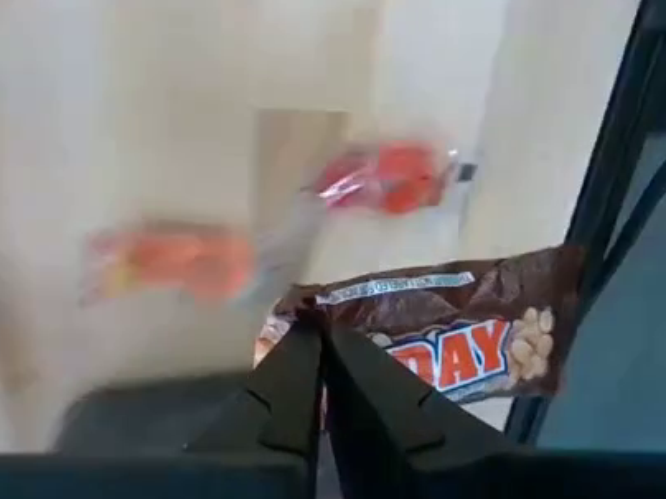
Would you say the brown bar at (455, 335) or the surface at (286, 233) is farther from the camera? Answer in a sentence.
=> Between the brown bar at (455, 335) and the surface at (286, 233), the one lying at greater depth is the surface at (286, 233).
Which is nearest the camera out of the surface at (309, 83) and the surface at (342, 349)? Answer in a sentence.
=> Depth-wise, of the surface at (309, 83) and the surface at (342, 349), the nearer is the surface at (342, 349).
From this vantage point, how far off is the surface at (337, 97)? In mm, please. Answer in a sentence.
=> The distance between the lens and the surface at (337, 97) is 175 mm.
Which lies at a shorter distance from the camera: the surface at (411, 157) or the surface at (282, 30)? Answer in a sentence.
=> Looking at the surface at (411, 157) and the surface at (282, 30), the camera sits closer to the surface at (282, 30).
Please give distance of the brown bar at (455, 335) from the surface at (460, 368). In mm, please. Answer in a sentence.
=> The Euclidean distance from the brown bar at (455, 335) to the surface at (460, 368) measures 7 mm.
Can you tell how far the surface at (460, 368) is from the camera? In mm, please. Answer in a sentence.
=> The depth of the surface at (460, 368) is 118 mm.
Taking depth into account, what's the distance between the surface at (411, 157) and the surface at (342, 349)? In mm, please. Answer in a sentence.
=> distance from the surface at (411, 157) to the surface at (342, 349) is roughly 116 mm
